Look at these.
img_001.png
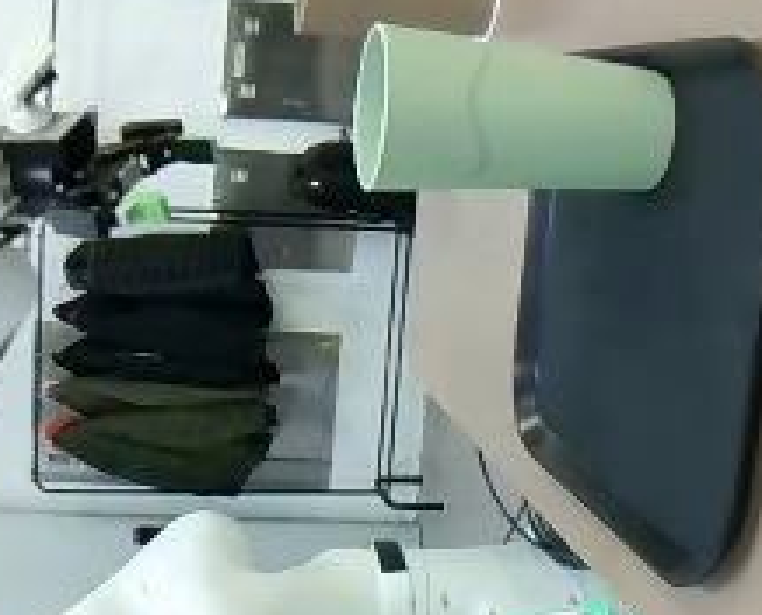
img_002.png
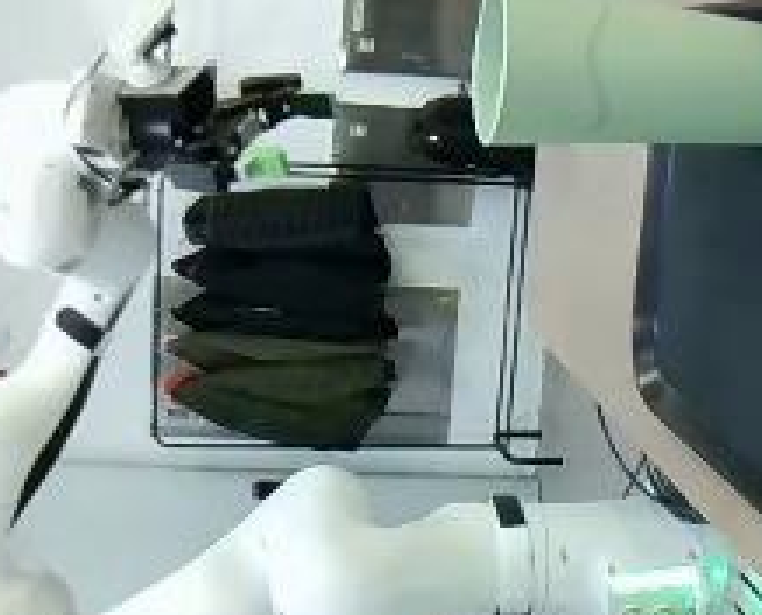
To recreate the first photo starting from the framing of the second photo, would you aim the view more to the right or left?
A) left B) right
B
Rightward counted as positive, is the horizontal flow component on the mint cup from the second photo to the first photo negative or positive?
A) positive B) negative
B
